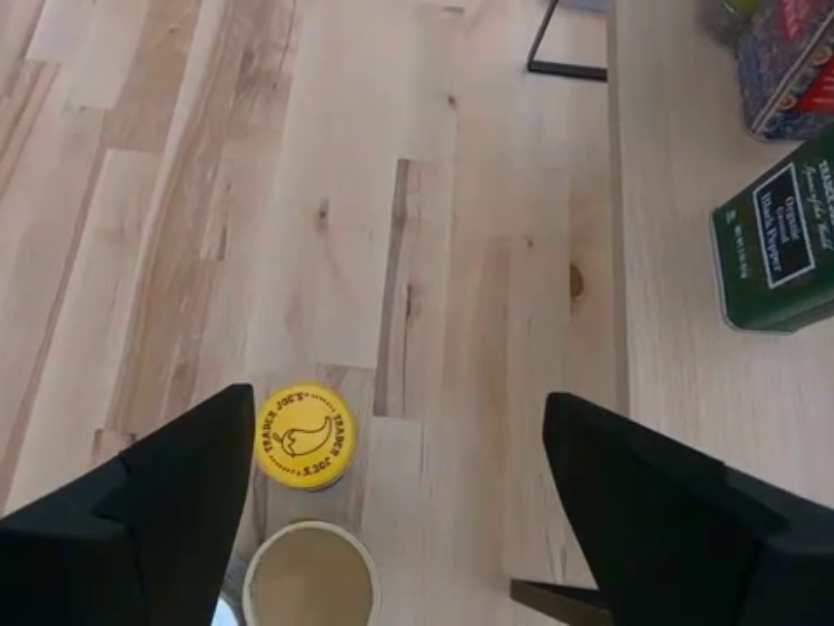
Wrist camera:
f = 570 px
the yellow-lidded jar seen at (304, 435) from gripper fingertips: 16 centimeters
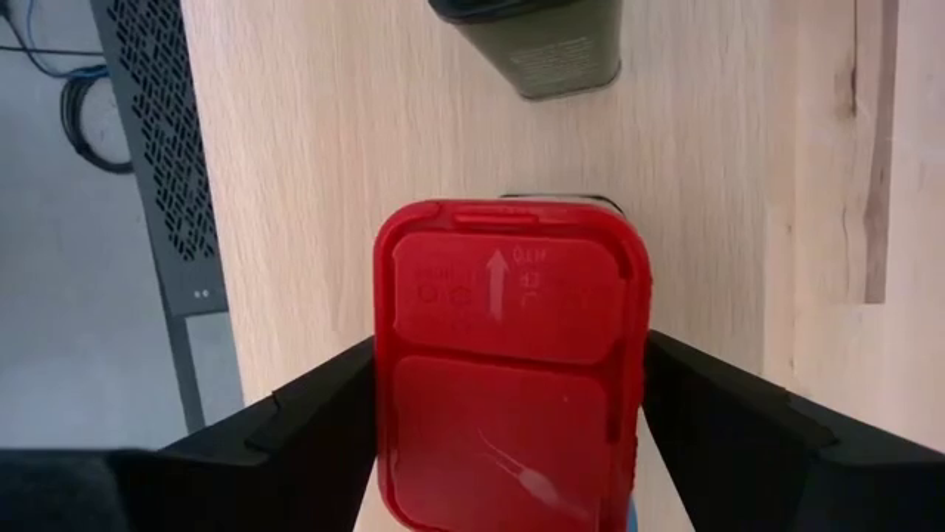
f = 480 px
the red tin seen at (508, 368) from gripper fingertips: 3 centimeters
